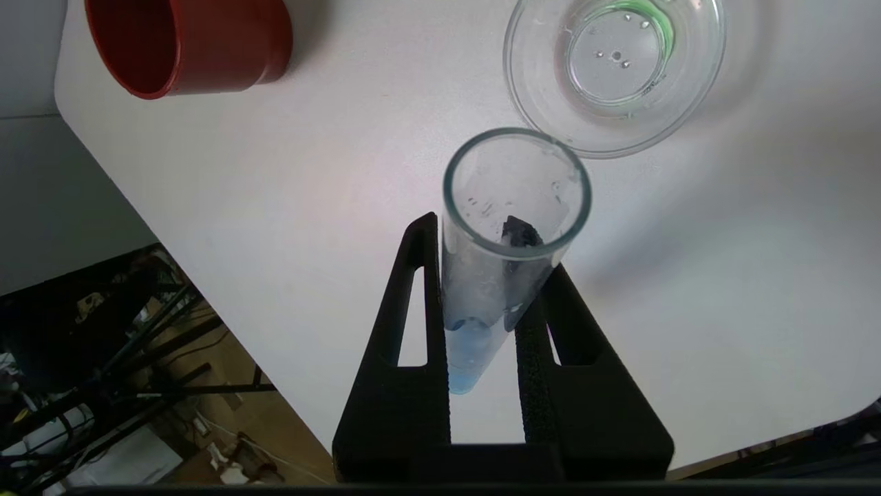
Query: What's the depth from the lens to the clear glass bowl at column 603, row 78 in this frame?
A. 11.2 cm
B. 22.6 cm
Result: B
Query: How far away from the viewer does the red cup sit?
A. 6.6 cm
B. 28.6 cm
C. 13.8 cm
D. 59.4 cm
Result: B
